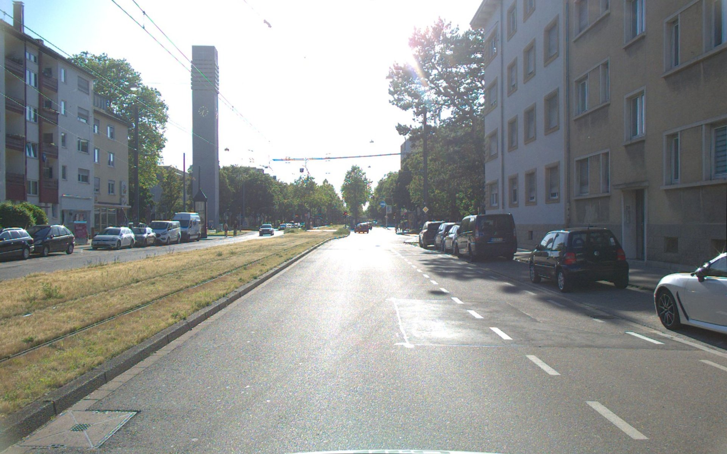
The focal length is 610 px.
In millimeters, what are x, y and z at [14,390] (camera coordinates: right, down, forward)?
(-2993, 1347, 5162)

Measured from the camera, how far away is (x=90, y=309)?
32.2 feet

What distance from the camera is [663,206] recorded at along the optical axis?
18.3 meters

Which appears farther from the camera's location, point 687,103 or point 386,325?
point 687,103

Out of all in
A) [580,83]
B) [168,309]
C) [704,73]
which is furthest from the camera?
[580,83]

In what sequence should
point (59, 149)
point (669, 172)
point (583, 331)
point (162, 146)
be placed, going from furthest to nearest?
point (162, 146)
point (59, 149)
point (669, 172)
point (583, 331)

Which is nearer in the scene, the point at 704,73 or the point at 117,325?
the point at 117,325

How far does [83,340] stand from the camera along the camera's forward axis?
7.38 m

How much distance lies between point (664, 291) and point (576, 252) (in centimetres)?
461

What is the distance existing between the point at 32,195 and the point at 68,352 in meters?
48.8

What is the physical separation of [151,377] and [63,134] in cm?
5490

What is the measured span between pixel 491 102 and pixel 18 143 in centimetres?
3626

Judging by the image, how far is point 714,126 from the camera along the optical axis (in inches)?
631

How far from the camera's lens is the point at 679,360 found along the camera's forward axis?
749cm

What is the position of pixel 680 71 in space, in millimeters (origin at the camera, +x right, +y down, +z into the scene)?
(8809, -4087, 17290)

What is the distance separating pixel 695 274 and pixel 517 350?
3512 mm

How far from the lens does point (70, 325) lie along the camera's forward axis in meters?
8.46

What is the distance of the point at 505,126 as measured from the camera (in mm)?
37009

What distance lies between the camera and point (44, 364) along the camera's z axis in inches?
246

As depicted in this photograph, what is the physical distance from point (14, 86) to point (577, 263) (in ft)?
158

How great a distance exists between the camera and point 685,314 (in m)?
9.30

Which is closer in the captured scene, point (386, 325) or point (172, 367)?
point (172, 367)

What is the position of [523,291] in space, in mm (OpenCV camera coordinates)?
(3834, 1611, 15204)
